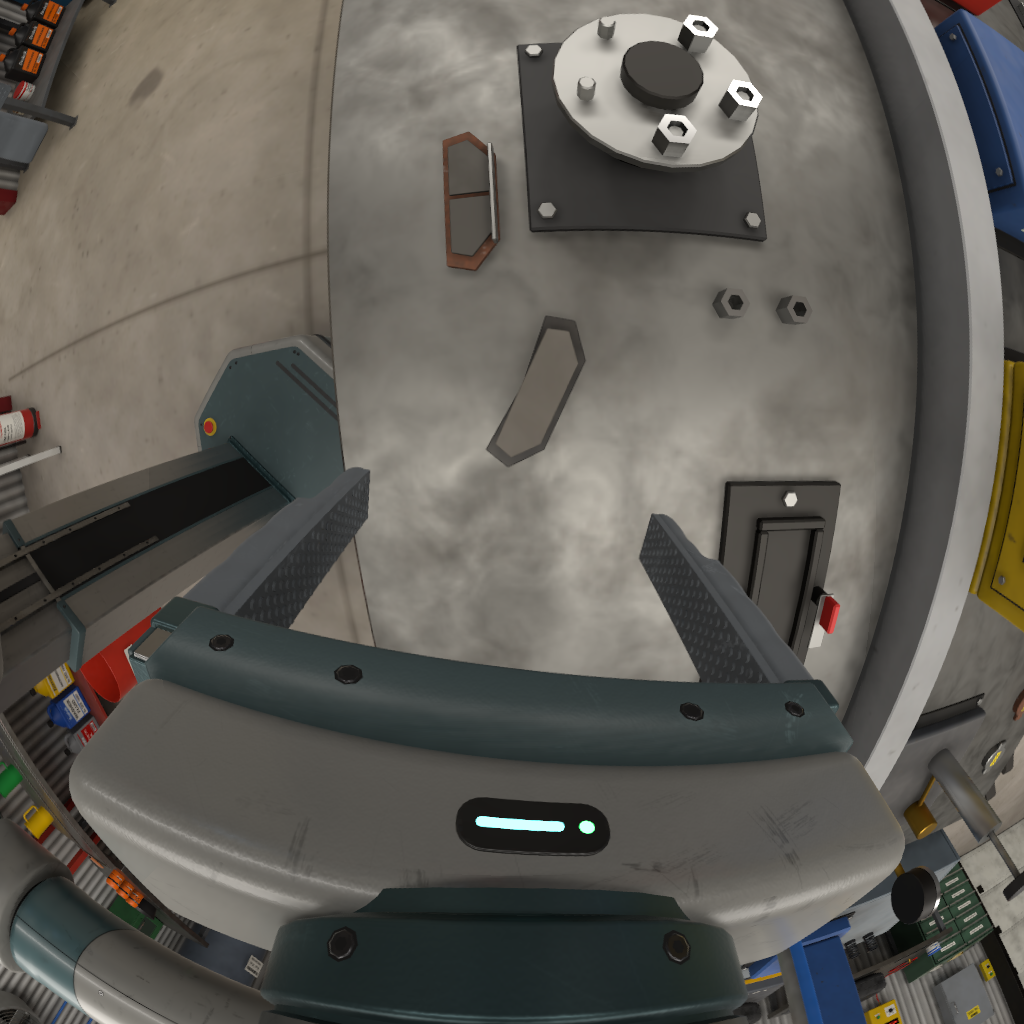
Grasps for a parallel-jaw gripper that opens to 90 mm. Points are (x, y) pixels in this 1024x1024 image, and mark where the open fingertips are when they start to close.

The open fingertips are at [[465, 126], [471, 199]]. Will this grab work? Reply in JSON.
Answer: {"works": false, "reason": "finger_hits_object"}

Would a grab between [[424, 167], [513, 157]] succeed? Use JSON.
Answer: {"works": true}

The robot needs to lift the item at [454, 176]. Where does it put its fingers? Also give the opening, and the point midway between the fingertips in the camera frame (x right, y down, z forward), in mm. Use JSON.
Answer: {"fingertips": [[427, 223], [516, 217]], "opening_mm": 73, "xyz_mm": [-33, -236, 322]}

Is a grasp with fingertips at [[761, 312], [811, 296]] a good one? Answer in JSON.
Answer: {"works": true}

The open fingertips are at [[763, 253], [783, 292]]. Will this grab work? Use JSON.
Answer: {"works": false, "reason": "finger_hits_object"}

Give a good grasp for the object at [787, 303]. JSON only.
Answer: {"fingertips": [[782, 285], [796, 337]]}

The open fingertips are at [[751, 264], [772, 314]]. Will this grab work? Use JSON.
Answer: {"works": false, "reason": "misses"}

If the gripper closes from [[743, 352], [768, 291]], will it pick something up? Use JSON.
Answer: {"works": false, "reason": "misses"}

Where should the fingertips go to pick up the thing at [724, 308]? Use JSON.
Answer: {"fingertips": [[716, 279], [737, 330]]}

